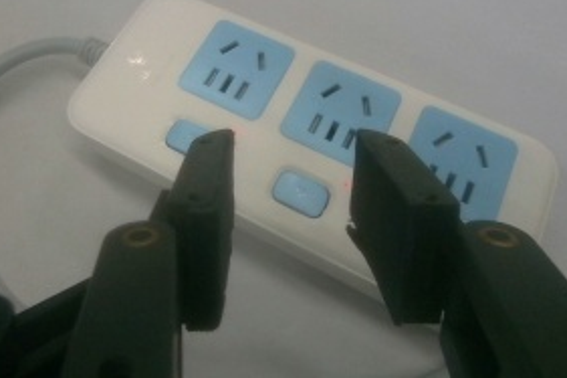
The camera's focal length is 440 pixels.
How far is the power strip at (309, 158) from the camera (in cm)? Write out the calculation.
True size ≈ 7.0 cm
Edge pixels: (274, 241), (351, 63)
Apparent size = sqrt((351 - 274)^2 + (241 - 63)^2) = 194 px
Depth = focal length * true size / apparent size = 440 * 7.0 / 194 = 15.9 cm
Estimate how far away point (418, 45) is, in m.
0.198
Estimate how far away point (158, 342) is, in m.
0.050
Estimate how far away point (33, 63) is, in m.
0.200
